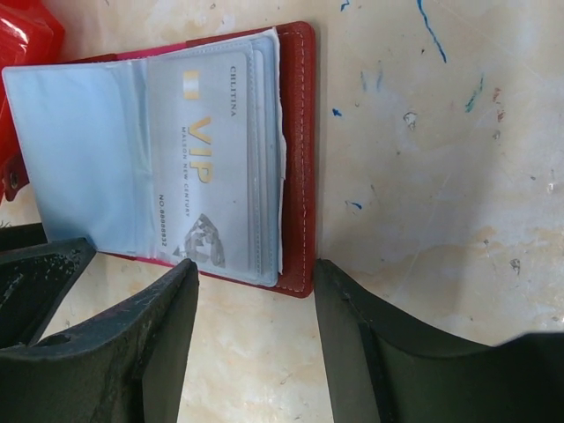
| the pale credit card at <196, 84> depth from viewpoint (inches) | 6 |
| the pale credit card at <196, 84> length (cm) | 9 |
